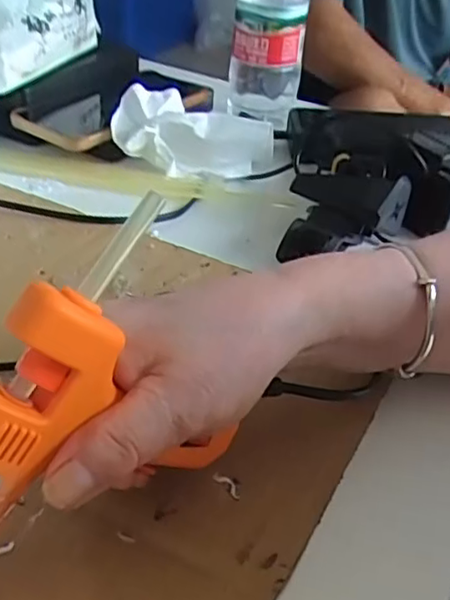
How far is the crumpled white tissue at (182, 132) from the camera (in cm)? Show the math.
Endpoints: (116, 110), (268, 164)
Actual size ~ 12.7 cm
Size in pixels = sqrt((268 - 116)**2 + (164 - 110)**2) = 161 px
Focal length ~ 620 px
Distance = focal length * actual size / size in pixels = 620 * 12.7 / 161 = 48.9 cm
